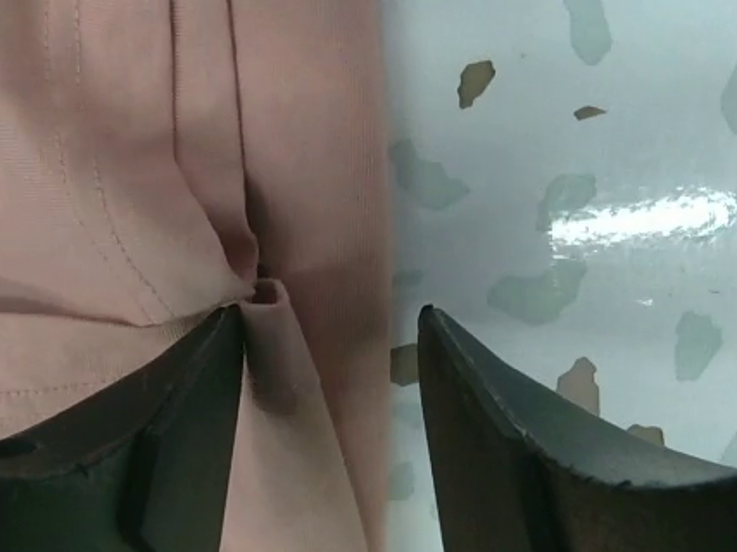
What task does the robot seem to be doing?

Handling or folding fabric

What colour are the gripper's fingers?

Black or dark grey

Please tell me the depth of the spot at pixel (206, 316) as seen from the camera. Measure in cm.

The depth is 14 cm.

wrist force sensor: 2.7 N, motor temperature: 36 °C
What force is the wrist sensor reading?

2.7 N

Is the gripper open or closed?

Open

